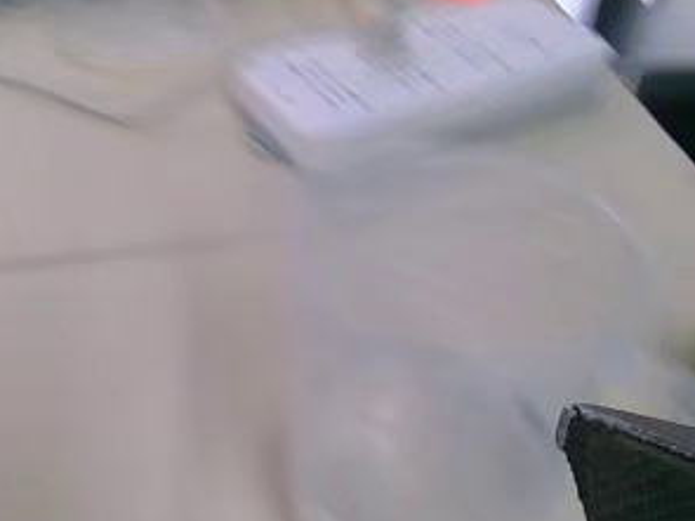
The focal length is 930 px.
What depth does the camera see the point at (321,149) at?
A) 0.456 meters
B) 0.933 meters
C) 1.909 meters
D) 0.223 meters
A

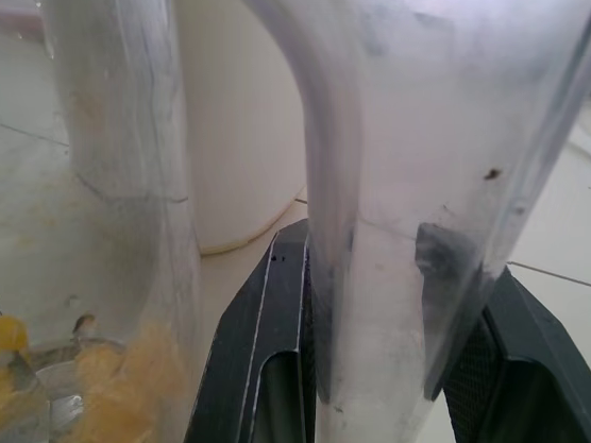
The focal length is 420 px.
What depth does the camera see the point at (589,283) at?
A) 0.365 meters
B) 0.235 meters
B

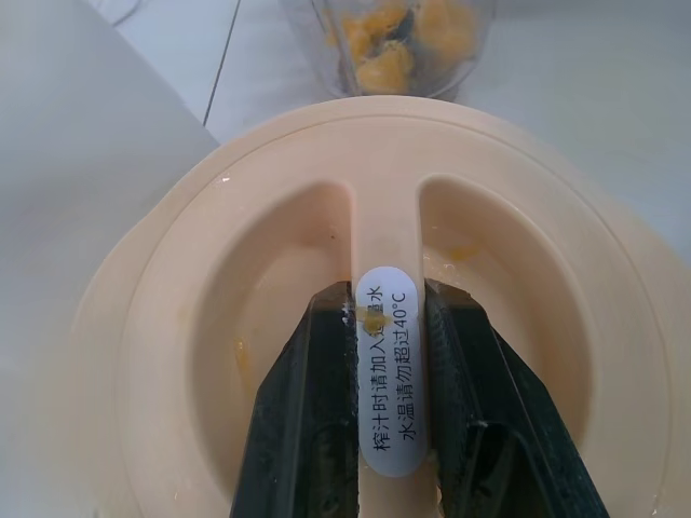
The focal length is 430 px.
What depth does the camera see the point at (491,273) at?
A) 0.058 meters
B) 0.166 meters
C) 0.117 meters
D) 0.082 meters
C

